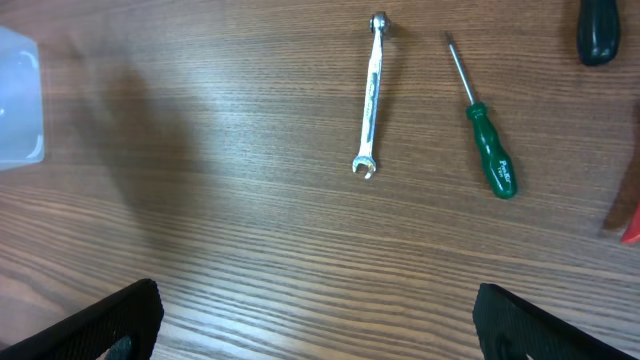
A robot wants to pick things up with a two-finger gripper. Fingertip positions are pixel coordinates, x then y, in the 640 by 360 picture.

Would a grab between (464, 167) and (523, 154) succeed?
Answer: Yes

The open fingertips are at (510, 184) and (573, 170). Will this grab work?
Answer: No

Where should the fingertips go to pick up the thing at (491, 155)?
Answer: [[462, 157], [519, 143]]

